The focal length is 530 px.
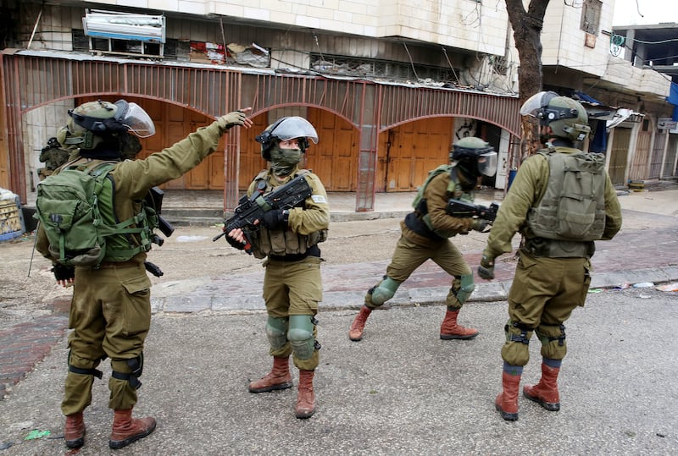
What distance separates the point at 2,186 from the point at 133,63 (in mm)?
4396

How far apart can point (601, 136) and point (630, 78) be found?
2.28 meters

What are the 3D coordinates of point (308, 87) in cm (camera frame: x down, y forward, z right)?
(-273, 1033, -60)

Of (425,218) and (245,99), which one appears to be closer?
(425,218)

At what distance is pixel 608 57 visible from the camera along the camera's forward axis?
1664 centimetres

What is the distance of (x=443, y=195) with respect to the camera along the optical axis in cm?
385

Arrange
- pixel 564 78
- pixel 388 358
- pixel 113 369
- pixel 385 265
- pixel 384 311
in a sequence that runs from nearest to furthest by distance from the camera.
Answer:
pixel 113 369 → pixel 388 358 → pixel 384 311 → pixel 385 265 → pixel 564 78

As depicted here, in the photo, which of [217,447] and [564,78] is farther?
[564,78]

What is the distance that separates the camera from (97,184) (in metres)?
2.69

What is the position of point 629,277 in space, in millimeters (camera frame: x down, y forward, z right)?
(590, 6285, 3426)

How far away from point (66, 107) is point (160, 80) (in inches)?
99.9

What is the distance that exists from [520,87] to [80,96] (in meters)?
6.86

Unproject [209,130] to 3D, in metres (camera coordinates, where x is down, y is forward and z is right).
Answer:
(-0.52, 2.86, -0.69)

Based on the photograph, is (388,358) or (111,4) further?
(111,4)

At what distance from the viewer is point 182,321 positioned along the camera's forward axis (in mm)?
4707

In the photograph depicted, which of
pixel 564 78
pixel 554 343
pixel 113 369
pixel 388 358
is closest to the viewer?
pixel 113 369

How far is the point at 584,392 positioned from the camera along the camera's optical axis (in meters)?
3.57

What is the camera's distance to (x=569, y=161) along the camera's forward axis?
319cm

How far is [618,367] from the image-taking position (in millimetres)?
3971

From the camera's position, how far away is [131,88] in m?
9.11

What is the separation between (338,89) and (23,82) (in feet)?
18.0

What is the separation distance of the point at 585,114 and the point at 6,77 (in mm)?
8801

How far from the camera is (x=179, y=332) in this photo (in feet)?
14.6
